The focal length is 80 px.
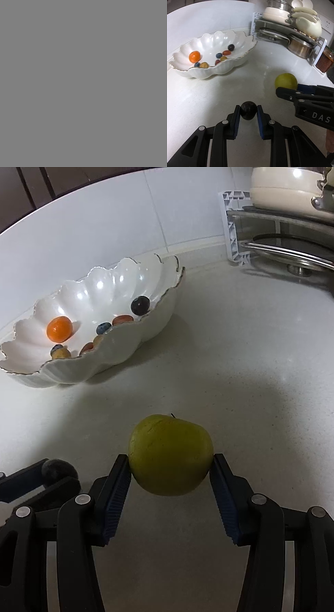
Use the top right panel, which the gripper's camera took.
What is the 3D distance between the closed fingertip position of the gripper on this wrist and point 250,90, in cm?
5.9

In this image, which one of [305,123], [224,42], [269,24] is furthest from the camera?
[269,24]

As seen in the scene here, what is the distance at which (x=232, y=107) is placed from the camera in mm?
150

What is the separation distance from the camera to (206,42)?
276 mm

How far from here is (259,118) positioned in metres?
0.096

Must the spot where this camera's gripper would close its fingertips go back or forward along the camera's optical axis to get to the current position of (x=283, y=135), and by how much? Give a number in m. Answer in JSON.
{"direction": "back", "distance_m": 0.074}

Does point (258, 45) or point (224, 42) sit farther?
point (258, 45)

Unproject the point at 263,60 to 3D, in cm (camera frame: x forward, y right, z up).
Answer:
(26.8, 4.6, 7.9)

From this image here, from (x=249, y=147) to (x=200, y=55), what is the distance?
297mm

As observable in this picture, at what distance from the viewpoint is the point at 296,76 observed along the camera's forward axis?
23.8 cm

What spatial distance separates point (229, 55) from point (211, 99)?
165mm

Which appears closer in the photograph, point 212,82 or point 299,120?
point 299,120

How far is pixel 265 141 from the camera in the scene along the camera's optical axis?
112mm

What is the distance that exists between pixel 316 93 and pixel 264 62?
0.634 ft

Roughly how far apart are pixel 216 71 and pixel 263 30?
33.5 centimetres

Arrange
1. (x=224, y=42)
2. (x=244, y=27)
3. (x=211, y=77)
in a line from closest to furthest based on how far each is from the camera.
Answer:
(x=211, y=77)
(x=224, y=42)
(x=244, y=27)

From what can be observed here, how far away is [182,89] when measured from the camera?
0.160 metres

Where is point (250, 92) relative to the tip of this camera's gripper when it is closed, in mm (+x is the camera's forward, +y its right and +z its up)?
(50, 4, 21)

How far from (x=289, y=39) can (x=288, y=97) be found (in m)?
0.377

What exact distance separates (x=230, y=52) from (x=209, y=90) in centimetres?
15.6

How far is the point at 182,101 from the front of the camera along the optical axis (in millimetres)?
139

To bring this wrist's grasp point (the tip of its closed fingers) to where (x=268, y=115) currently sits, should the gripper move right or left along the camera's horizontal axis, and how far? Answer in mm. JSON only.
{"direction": "right", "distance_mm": 26}

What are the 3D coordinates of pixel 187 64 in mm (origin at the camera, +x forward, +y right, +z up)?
(199, -212, 67)

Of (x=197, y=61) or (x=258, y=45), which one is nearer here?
(x=197, y=61)

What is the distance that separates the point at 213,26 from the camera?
280mm

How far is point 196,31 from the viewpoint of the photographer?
234 millimetres

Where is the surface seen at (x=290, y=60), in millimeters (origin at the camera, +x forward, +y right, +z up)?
(306, 175, 104)
